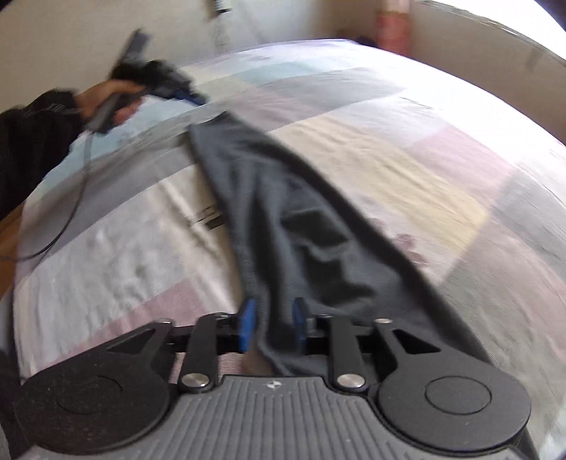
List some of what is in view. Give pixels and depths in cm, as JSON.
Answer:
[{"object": "bed", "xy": [389, 149], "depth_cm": 37.5}, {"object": "dark garment", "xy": [301, 226], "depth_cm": 28.2}]

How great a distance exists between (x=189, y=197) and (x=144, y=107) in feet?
1.591

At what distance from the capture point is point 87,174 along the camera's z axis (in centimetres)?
41.4

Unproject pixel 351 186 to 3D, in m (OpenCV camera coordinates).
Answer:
(0.100, -0.073, 0.326)

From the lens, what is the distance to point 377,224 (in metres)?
0.283

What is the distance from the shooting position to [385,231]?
0.902 feet

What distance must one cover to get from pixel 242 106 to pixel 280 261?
0.403 metres

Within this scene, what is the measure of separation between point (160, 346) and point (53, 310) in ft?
0.965

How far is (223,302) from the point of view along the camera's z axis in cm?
23.9

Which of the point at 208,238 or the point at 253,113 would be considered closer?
the point at 208,238

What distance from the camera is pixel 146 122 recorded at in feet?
1.702

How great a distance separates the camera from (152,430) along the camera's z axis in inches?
1.53

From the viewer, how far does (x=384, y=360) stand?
0.069m

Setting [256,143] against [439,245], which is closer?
[439,245]

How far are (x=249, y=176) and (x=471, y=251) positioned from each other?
0.297 metres

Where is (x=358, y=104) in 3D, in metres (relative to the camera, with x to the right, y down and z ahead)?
(0.181, -0.297, 0.490)

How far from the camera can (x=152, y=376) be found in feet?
0.176

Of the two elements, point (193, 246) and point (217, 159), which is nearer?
point (193, 246)
